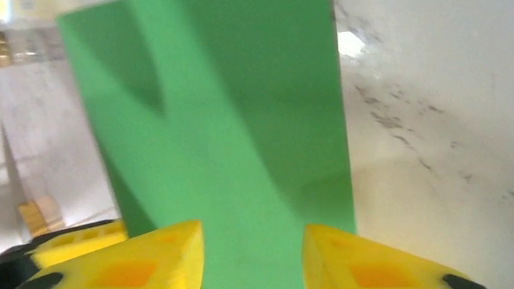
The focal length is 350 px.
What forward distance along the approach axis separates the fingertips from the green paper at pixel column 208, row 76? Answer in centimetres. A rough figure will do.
Roughly 4 cm

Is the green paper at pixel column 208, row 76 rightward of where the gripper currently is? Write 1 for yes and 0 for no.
0

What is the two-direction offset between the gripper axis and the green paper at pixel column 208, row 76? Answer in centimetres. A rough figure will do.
2 cm to the left and 3 cm up

